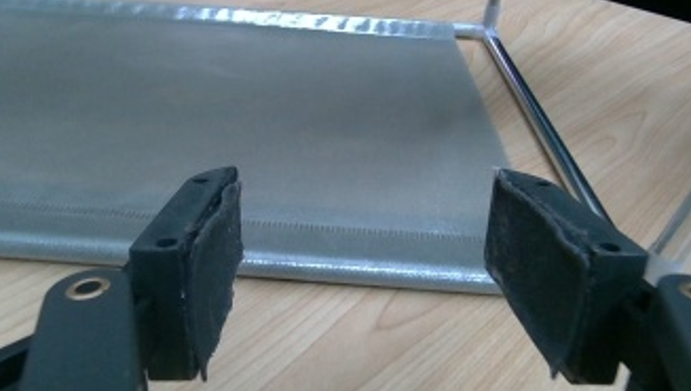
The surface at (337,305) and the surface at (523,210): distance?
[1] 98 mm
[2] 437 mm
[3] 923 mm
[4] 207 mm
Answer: 1
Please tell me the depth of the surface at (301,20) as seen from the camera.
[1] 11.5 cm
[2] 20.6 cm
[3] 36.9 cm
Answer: 3
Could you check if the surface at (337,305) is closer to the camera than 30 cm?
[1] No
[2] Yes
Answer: 2
